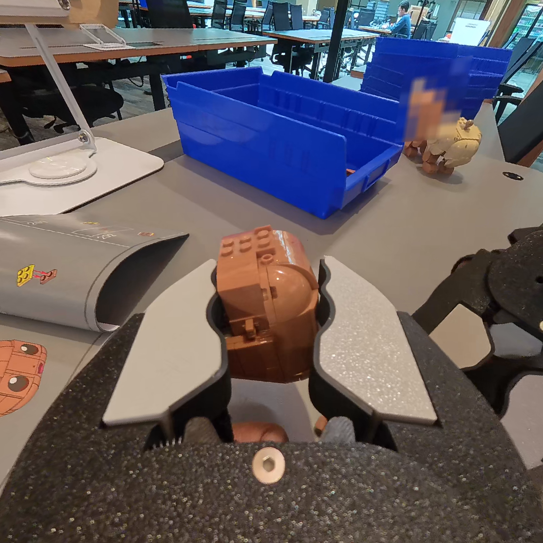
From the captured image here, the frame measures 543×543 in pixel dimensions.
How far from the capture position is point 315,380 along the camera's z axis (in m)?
0.07

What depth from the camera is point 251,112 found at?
31.3 centimetres

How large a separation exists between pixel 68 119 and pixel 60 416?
90.69 inches

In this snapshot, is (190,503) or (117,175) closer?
(190,503)

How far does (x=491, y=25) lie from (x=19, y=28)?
6227 mm

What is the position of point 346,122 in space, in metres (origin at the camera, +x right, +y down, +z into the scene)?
(0.121, -0.243, 0.451)

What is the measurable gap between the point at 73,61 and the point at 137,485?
1.87 metres

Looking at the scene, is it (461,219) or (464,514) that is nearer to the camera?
(464,514)

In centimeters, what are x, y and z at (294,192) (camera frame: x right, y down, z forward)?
(2.8, -10.0, 34.9)

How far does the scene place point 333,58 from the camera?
134.6 centimetres

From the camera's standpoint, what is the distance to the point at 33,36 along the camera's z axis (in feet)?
1.11

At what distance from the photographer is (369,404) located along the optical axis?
63 mm

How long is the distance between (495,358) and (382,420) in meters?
0.16

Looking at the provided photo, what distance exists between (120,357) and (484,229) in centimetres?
44.9

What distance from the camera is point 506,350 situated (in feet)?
0.74

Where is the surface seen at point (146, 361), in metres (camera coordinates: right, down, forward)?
(-0.034, 0.025, 0.073)

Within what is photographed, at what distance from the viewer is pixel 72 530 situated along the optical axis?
4.1 centimetres

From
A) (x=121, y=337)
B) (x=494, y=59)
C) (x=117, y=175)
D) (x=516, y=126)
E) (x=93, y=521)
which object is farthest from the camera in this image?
(x=516, y=126)

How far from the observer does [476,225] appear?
1.227 ft

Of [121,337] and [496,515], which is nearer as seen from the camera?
[496,515]

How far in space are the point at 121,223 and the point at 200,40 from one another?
2.51 m

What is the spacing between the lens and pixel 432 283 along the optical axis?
0.28 metres

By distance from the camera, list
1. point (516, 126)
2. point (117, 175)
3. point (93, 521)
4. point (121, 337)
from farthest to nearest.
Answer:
point (516, 126) → point (117, 175) → point (121, 337) → point (93, 521)
